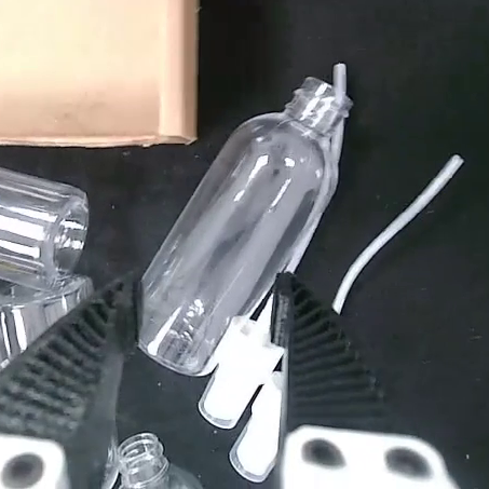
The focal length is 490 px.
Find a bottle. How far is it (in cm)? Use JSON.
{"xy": [269, 184], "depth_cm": 16.2}
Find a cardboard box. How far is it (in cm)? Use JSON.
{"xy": [34, 57], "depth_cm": 20.5}
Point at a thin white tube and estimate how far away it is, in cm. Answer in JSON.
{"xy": [456, 162], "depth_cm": 18.4}
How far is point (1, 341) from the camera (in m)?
0.192
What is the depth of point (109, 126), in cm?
20.1
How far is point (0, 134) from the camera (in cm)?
20.8
